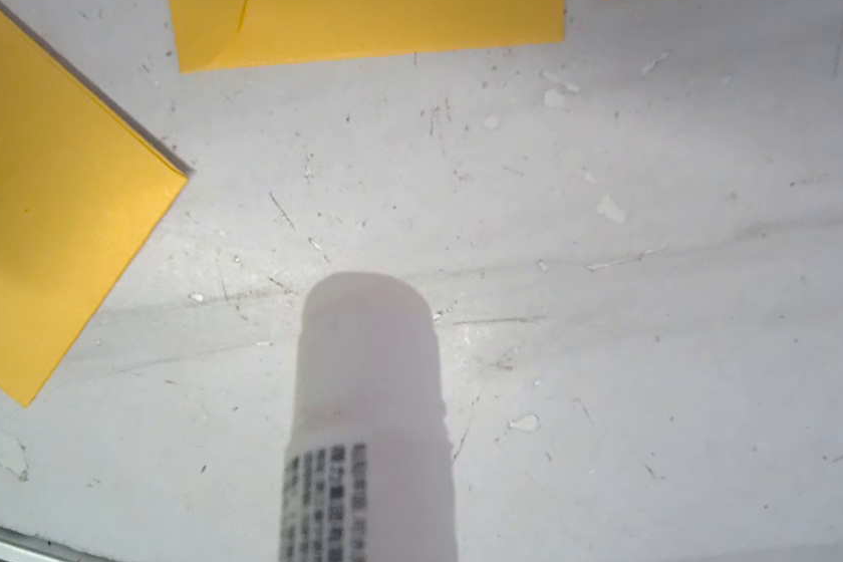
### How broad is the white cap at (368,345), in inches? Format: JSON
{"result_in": 0.8}

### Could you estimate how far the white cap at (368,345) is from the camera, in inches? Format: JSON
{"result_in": 3.9}

